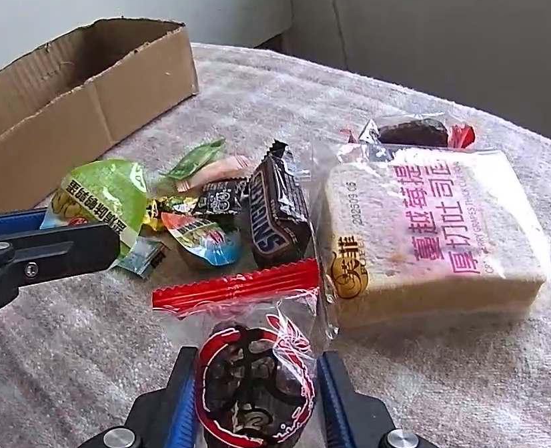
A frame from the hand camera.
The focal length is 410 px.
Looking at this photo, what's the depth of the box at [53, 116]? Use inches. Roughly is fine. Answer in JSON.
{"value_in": 9}
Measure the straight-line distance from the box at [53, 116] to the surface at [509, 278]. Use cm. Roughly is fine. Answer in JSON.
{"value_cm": 28}
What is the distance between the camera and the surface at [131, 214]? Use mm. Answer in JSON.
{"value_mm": 159}
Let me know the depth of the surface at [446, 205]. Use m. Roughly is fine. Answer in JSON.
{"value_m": 0.18}
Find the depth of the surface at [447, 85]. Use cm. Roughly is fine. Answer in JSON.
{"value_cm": 67}
